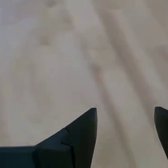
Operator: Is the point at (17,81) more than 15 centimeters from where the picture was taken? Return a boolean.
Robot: True
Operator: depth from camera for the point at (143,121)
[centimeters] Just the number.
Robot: 19.4
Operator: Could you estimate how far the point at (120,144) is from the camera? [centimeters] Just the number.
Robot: 19.0
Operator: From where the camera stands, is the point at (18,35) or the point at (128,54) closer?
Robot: point at (128,54)
